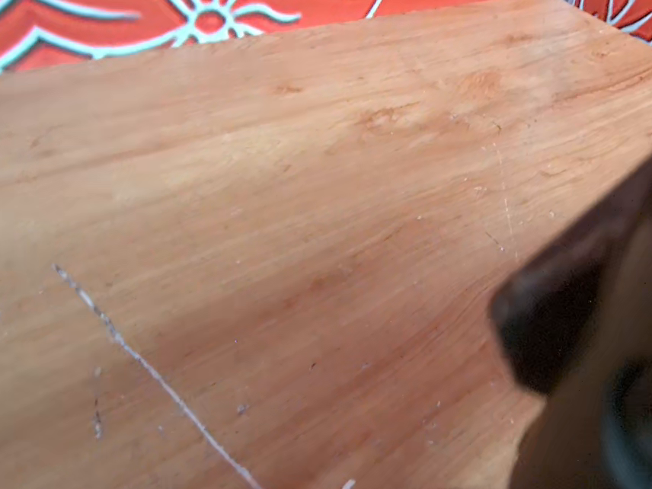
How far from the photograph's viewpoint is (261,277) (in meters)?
0.271

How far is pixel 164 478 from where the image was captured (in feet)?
0.659

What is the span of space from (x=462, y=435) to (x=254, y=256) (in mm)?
137

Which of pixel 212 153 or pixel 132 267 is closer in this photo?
pixel 132 267

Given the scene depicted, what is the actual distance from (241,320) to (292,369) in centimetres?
3.6

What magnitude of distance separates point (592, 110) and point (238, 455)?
367mm

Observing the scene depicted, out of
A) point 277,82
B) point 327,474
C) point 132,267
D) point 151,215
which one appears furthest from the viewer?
point 277,82

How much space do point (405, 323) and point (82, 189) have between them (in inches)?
7.37

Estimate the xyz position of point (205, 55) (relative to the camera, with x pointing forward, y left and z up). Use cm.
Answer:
(44.2, 8.2, 13.3)

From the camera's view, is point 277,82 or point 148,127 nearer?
point 148,127

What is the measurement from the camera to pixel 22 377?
0.238m

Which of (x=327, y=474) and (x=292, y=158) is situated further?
(x=292, y=158)

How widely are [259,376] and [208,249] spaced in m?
0.081

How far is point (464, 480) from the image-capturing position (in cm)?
18.6

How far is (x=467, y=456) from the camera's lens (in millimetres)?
193

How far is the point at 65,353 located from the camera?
24.4 centimetres

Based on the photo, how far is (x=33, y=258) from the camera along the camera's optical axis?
0.286 m

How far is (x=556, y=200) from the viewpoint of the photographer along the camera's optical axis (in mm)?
310

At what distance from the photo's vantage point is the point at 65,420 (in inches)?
8.73

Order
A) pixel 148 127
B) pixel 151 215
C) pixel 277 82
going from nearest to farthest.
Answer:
pixel 151 215, pixel 148 127, pixel 277 82

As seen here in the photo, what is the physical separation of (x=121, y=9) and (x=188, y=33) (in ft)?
0.184

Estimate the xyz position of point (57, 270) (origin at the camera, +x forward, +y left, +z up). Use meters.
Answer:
(0.280, 0.114, -0.012)

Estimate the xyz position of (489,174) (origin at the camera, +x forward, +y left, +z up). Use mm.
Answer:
(331, -109, 44)
